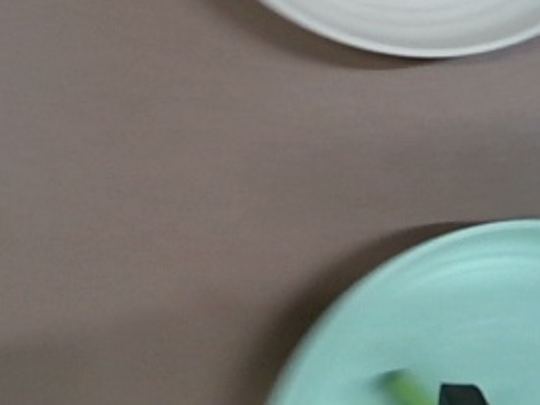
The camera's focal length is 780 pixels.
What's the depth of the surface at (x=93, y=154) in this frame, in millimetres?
Roughly 283 millimetres.
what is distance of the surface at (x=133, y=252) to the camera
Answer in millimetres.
Looks like 288 millimetres.
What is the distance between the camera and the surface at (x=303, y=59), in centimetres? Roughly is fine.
Somewhere near 29 centimetres.
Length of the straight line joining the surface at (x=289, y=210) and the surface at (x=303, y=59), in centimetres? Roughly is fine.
Around 6 centimetres, point to point.
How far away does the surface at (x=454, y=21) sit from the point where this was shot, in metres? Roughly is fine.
It's roughly 0.28 metres from the lens.
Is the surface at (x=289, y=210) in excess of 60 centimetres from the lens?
no
